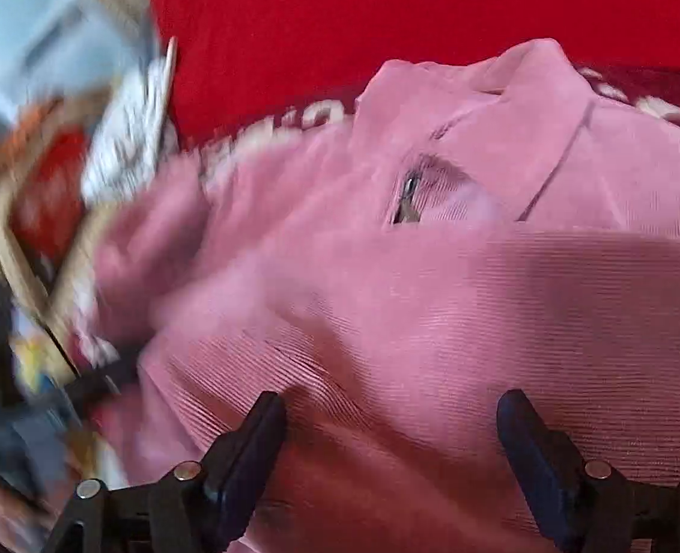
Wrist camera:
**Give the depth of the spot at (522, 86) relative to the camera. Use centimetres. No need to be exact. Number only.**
16

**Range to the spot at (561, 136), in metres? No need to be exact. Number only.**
0.15

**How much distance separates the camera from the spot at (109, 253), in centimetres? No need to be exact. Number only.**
28

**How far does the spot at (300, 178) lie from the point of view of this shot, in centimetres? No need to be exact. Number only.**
29

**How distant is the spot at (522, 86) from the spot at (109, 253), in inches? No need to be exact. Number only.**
13

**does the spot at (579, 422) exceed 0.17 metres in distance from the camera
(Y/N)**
N

